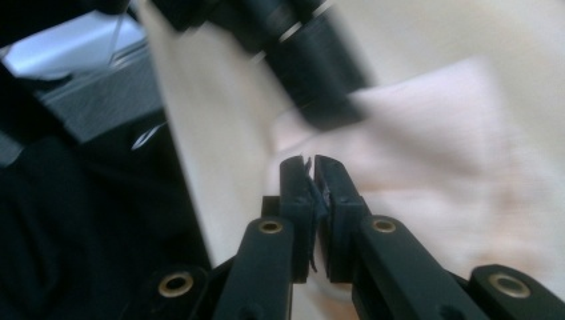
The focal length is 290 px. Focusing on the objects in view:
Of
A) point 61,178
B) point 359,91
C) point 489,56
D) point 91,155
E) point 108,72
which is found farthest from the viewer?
point 108,72

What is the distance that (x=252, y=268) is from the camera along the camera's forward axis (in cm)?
5.1

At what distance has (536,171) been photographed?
0.399 ft

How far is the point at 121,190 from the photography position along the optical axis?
226 millimetres

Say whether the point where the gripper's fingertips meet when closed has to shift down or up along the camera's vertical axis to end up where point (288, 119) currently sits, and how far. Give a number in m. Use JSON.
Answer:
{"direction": "up", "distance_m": 0.027}

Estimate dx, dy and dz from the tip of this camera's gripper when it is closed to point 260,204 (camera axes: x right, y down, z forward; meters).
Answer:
(-0.019, 0.014, 0.021)

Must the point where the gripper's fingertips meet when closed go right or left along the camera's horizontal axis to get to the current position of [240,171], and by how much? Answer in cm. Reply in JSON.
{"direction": "left", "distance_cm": 2.9}

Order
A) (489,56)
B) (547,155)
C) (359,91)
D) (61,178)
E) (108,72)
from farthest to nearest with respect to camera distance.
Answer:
1. (108,72)
2. (61,178)
3. (489,56)
4. (547,155)
5. (359,91)

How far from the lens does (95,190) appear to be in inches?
8.64

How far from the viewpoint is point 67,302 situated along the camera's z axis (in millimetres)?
180

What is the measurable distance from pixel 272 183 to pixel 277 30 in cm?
6.7

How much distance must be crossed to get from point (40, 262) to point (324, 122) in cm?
21.3

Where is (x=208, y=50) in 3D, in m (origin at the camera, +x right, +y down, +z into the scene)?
(-0.046, -0.069, 0.183)

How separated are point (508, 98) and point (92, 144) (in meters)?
0.29

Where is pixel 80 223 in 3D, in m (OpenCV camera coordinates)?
(-0.140, 0.044, 0.199)

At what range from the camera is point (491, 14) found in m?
0.16

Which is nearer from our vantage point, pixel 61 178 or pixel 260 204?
pixel 260 204

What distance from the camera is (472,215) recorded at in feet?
0.38

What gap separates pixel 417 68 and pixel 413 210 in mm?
84

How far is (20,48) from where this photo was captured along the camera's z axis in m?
0.87

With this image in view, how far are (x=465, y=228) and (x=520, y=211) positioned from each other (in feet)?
0.08

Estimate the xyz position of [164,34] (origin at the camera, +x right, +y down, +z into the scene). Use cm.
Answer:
(-8.0, -8.5, 19.5)

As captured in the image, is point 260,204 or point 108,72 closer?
point 260,204

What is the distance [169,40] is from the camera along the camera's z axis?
0.19m

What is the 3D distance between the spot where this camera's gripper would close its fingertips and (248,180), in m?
0.04

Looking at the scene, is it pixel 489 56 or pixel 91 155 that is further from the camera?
pixel 91 155

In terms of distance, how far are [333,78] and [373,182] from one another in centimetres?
4.0
